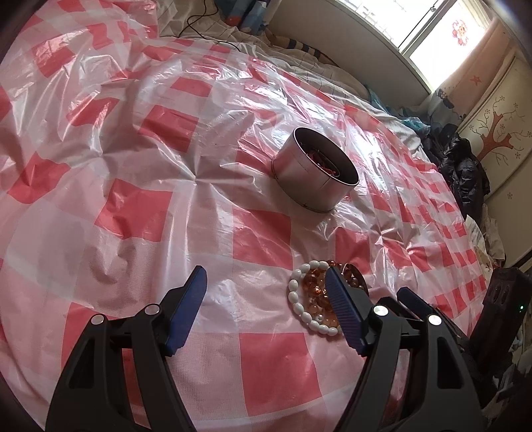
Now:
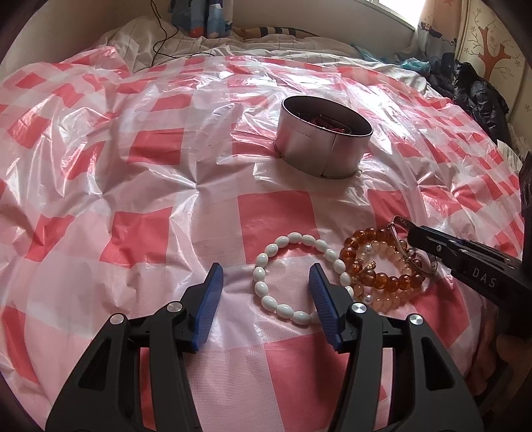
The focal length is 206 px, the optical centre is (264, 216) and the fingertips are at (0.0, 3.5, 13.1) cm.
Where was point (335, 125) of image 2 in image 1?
[328, 164]
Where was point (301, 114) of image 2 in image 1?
[303, 145]
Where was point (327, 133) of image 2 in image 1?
[322, 173]
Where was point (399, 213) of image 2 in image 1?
[359, 254]
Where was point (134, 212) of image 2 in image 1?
[134, 185]
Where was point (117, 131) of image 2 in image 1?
[135, 95]
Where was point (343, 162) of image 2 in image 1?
[325, 200]
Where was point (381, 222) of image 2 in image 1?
[340, 258]
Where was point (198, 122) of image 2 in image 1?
[212, 117]
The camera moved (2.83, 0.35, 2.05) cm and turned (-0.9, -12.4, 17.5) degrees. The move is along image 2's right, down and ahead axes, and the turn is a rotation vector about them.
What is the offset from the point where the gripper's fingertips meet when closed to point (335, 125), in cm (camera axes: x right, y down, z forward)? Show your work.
In image 1: (328, 164)
Lens distortion: too large to triangulate
Depth: about 21.7 cm
Right of the camera: about 8.5 cm
Down from the camera: about -10.8 cm
Offset = (right, down, depth) - fingertips = (8.5, -10.8, 21.7) - (0.0, 3.5, 13.1) = (8.5, -14.3, 8.6) cm
Between the fingers? no
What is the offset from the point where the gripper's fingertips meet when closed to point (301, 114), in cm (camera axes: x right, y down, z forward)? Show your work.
In image 1: (303, 145)
Lens distortion: too large to triangulate
Depth: about 21.4 cm
Right of the camera: about 4.3 cm
Down from the camera: about -11.8 cm
Offset = (right, down, depth) - fingertips = (4.3, -11.8, 21.4) - (0.0, 3.5, 13.1) = (4.3, -15.3, 8.3) cm
Between the fingers? no
